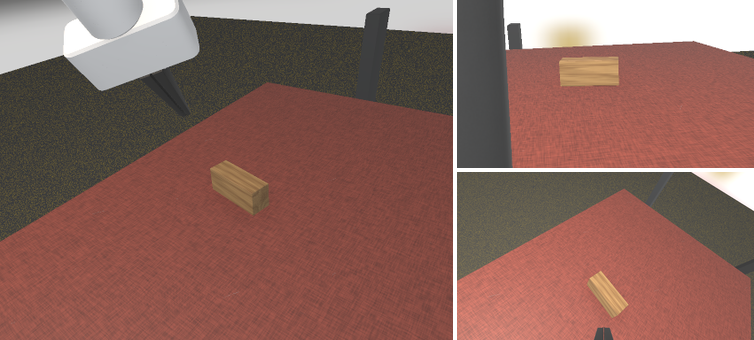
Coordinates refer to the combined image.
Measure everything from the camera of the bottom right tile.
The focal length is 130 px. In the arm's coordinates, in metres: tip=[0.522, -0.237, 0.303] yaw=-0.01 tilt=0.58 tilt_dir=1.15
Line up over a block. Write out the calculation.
Block: pixel (607, 294)
Where the gripper would land: (579, 337)
Offset right in the picture ≈ 0.051 m
Offset up in the picture ≈ 0.087 m
Picture right, in the arm's axes = (cos(yaw), sin(yaw)) = (cos(-0.01), sin(-0.01)) = (1.000, -0.010)
Picture up, in the arm's axes = (-sin(yaw), cos(yaw)) = (0.010, 1.000)
Move = offset right · picture right + offset up · picture up = 0.051 · (1.000, -0.010) + 0.087 · (0.010, 1.000) = (0.052, 0.086) m
New position = tip + move = (0.522, -0.237) + (0.052, 0.086) = (0.574, -0.151) m
Length of the move = √(0.052² + 0.086²) = 0.100 m
Already lined up (within 0.02 m)? 0.100 ≥ 0.02, so no
